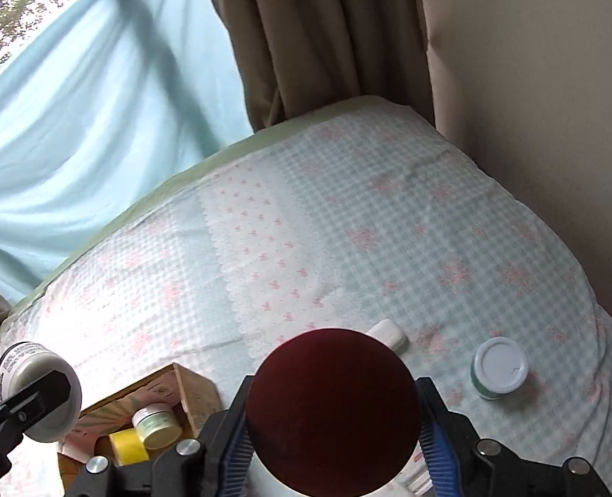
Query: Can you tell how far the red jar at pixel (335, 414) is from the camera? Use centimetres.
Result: 7.9 cm.
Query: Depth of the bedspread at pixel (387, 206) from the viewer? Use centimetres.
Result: That's 54.0 cm.
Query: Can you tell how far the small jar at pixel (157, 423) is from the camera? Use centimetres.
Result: The small jar at pixel (157, 423) sits about 37.0 cm away.
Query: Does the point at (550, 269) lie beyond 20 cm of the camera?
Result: yes
